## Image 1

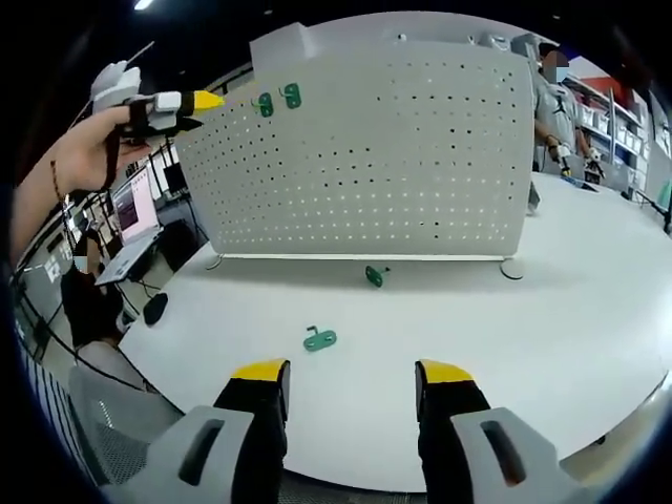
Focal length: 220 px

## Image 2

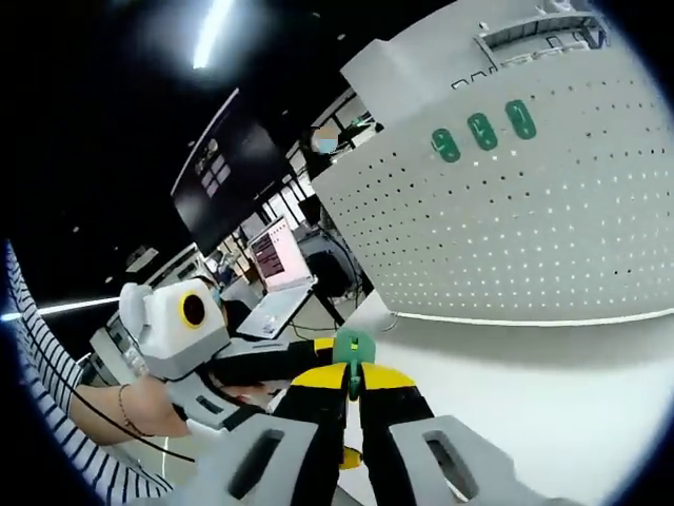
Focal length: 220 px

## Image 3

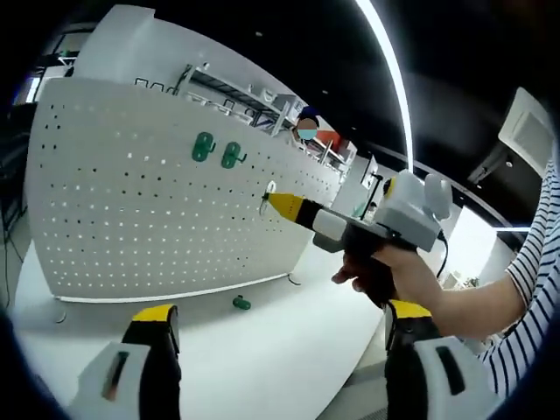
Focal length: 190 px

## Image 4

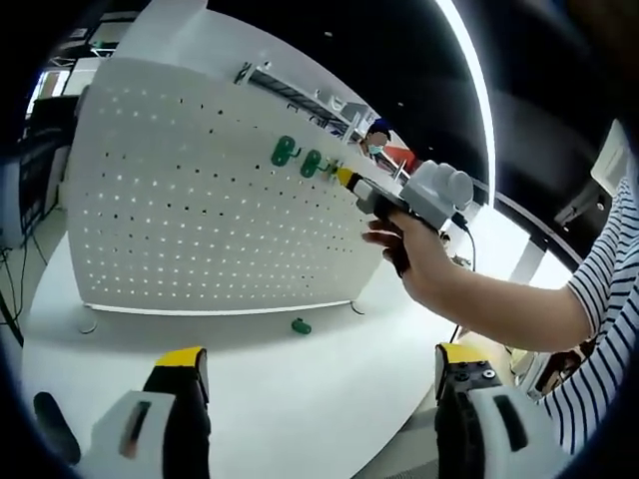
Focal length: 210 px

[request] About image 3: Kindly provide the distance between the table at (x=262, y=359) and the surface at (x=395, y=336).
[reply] 0.324 meters.
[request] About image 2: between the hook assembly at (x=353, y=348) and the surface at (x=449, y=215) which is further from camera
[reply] The surface at (x=449, y=215).
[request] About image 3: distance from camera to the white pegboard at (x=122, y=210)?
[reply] 0.193 meters.
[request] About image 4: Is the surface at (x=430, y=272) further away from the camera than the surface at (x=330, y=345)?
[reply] No.
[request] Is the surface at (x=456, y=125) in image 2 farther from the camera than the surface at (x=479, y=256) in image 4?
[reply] No.
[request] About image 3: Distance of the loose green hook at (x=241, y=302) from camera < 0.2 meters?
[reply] No.
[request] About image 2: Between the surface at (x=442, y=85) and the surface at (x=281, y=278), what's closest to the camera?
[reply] The surface at (x=281, y=278).
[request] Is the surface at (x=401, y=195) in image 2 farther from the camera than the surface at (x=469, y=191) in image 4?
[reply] Yes.
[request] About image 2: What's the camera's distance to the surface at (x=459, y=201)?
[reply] 0.264 meters.
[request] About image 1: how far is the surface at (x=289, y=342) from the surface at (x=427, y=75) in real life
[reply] 0.429 meters.
